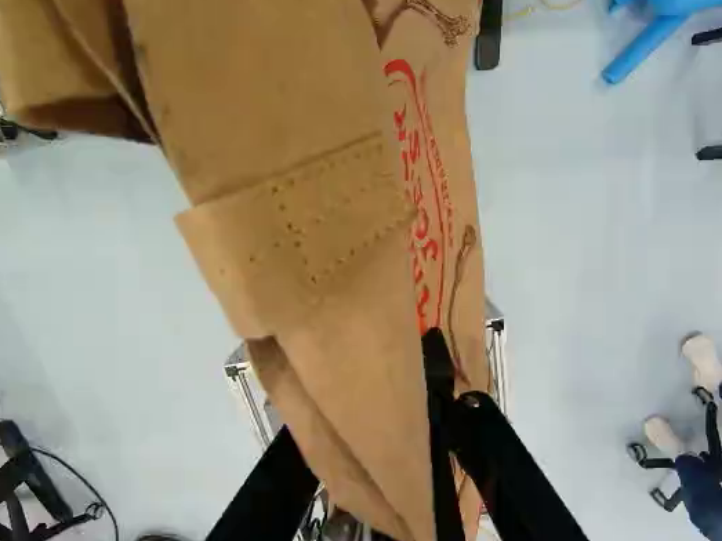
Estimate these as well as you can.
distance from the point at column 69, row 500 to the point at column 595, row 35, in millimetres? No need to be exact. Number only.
2842
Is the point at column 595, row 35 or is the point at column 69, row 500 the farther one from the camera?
point at column 69, row 500
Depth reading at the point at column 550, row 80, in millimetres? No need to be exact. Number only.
945
